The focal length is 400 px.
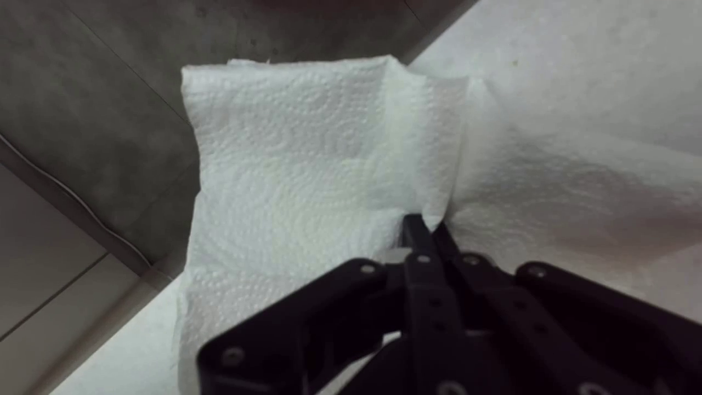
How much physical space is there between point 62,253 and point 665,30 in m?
1.260

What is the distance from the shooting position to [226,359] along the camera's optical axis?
0.084 meters

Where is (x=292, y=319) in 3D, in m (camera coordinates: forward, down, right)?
(0.097, 0.029, -0.015)

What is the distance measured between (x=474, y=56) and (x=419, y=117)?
0.029 m

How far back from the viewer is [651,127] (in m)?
0.151

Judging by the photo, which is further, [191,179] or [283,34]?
[191,179]

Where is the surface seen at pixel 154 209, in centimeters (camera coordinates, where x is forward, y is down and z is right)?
(115.7, 3.0, -57.0)

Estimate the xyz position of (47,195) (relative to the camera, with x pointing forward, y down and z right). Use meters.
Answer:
(1.099, -0.011, -0.834)

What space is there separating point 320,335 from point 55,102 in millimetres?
1243

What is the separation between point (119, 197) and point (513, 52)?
123.7cm

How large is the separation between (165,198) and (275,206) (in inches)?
43.29

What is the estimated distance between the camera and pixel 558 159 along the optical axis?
5.55 inches

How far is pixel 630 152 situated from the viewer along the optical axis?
5.48 inches

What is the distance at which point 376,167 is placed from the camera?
0.517 feet

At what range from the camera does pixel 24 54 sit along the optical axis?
3.261ft

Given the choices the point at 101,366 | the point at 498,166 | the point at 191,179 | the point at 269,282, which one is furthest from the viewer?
the point at 191,179

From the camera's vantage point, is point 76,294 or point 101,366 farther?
point 76,294

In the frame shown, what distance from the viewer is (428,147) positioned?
0.487 ft

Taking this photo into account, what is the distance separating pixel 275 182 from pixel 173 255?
117.2 cm

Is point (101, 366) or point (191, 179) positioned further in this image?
point (191, 179)

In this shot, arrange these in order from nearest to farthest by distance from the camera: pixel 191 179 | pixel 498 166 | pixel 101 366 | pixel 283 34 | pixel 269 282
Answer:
pixel 498 166 → pixel 269 282 → pixel 101 366 → pixel 283 34 → pixel 191 179

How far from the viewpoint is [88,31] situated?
0.971 meters

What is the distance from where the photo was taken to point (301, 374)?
0.088 meters
